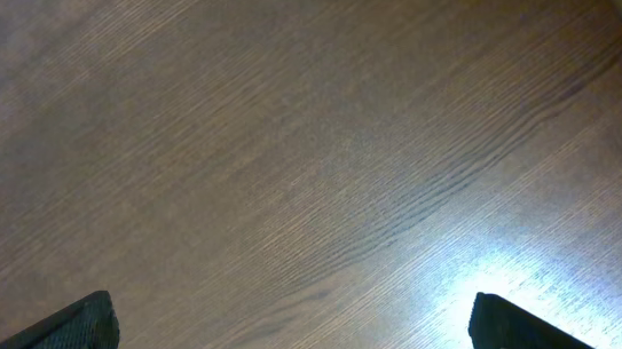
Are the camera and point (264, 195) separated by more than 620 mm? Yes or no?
No.
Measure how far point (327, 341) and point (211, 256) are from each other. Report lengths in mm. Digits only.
125
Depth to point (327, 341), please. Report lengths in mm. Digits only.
323
